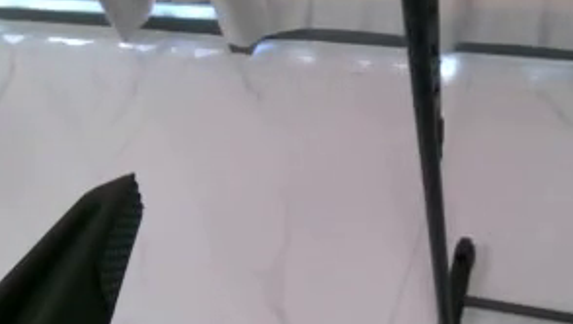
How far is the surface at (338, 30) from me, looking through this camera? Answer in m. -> It's roughly 1.742 metres from the lens.
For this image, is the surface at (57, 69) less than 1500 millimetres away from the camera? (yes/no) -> No
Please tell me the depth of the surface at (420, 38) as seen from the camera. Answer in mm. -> 649 millimetres from the camera.
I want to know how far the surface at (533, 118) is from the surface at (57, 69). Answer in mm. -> They're about 1360 millimetres apart.
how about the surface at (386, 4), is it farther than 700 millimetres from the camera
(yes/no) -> Yes
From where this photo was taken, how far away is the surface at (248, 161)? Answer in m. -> It's 1.539 metres away.
